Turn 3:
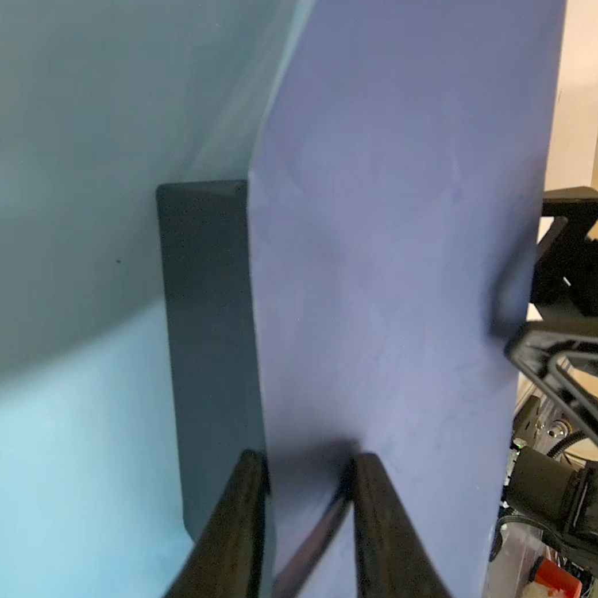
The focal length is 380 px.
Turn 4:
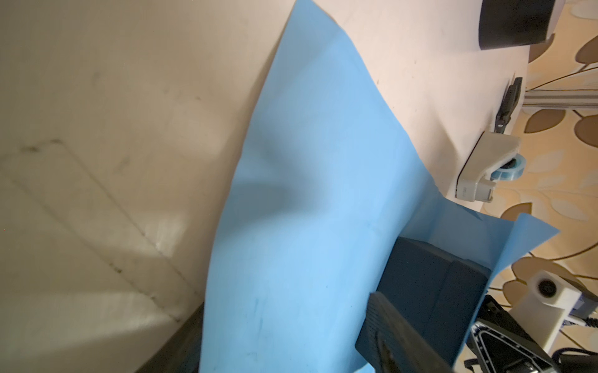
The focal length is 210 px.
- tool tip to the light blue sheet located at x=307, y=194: 5.0 cm
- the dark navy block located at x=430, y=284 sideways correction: Right by 12.5 cm
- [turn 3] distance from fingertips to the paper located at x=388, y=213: 6.3 cm
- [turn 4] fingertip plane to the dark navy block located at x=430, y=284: 7.3 cm
